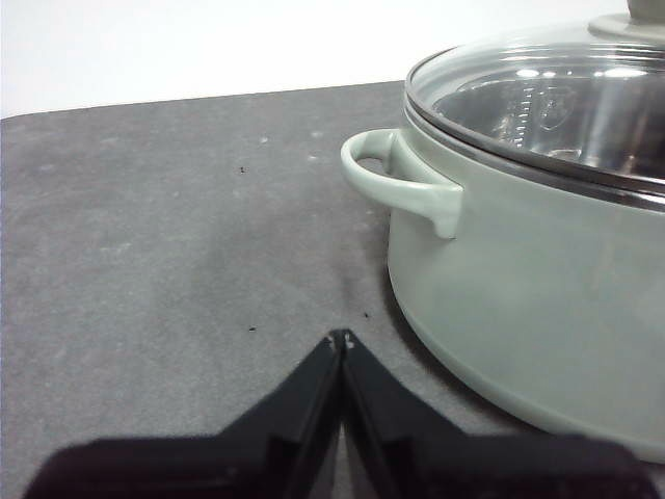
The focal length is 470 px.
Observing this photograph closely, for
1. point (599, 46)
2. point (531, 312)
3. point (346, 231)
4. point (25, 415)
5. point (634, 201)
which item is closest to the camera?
point (634, 201)

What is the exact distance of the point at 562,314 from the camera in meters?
0.178

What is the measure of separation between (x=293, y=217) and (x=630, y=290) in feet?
0.946

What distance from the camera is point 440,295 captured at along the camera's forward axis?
221 mm

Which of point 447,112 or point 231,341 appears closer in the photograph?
point 447,112

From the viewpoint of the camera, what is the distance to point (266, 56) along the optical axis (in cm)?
70.4

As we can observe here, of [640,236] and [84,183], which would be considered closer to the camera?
[640,236]

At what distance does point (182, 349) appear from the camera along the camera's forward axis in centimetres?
28.5

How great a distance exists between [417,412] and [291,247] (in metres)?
0.291

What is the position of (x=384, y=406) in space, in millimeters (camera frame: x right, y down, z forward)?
(8, 29, 88)

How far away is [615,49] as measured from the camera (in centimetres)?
31.3

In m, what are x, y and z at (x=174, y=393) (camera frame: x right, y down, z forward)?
(-0.091, 0.078, 0.259)

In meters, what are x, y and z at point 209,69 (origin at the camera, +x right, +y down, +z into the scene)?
(-0.193, -0.266, 0.697)

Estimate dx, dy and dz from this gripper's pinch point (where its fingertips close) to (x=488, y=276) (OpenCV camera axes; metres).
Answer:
(0.060, -0.016, 0.059)

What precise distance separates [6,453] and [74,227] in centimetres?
22.4

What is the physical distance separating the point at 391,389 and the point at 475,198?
4.27 inches

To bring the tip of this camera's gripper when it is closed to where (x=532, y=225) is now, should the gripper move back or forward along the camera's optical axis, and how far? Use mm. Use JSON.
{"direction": "forward", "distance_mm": 36}

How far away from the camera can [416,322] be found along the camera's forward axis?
0.255 m

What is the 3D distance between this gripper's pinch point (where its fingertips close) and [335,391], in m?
0.023

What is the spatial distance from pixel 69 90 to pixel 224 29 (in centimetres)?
23.9

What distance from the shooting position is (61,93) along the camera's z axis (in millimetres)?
675

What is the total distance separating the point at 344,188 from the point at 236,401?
0.824 feet

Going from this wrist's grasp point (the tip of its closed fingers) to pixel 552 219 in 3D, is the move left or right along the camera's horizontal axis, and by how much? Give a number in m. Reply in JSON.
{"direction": "right", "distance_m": 0.073}

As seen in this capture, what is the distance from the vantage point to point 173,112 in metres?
0.658

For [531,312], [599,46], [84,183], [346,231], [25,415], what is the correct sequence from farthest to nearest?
[84,183], [346,231], [599,46], [25,415], [531,312]

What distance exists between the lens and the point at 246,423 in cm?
8.3
